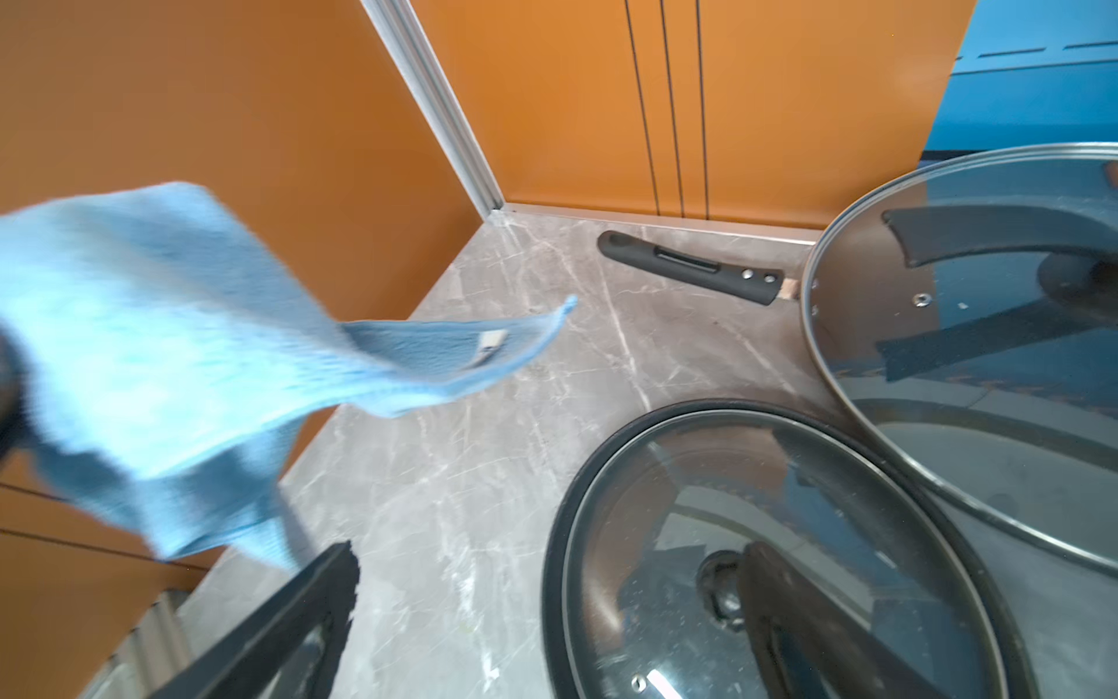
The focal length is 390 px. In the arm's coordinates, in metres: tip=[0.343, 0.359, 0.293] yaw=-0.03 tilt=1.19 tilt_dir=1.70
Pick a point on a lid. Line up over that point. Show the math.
Lid: pixel (661, 503)
Going straight down, the gripper lands at: (680, 651)
Error right in the picture ≈ 0.004 m
Error up in the picture ≈ 0.097 m
Picture right, in the arm's axes = (cos(yaw), sin(yaw)) = (cos(-0.03), sin(-0.03)) = (1.000, -0.030)
Picture up, in the arm's axes = (-sin(yaw), cos(yaw)) = (0.030, 1.000)
Move = error right × picture right + error up × picture up = 0.004 × (1.000, -0.030) + 0.097 × (0.030, 1.000) = (0.007, 0.097) m
Goal = tip + move = (0.343, 0.359) + (0.007, 0.097) = (0.350, 0.456) m
Distance to move = √(0.007² + 0.097²) = 0.097 m
Lined up already (within 0.02 m)? 0.097 ≥ 0.02, so no
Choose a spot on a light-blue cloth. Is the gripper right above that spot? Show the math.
Light-blue cloth: pixel (180, 353)
Going straight down, the gripper lands at: (680, 651)
Error right in the picture ≈ -0.071 m
Error up in the picture ≈ 0.035 m
Picture right, in the arm's axes = (cos(yaw), sin(yaw)) = (cos(-0.03), sin(-0.03)) = (1.000, -0.030)
Picture up, in the arm's axes = (-sin(yaw), cos(yaw)) = (0.030, 1.000)
Move = error right × picture right + error up × picture up = -0.071 × (1.000, -0.030) + 0.035 × (0.030, 1.000) = (-0.070, 0.037) m
Goal = tip + move = (0.343, 0.359) + (-0.070, 0.037) = (0.273, 0.396) m
Distance to move = √((-0.070)² + 0.037²) = 0.079 m
Lined up (within 0.02 m)? 0.079 ≥ 0.02, so no
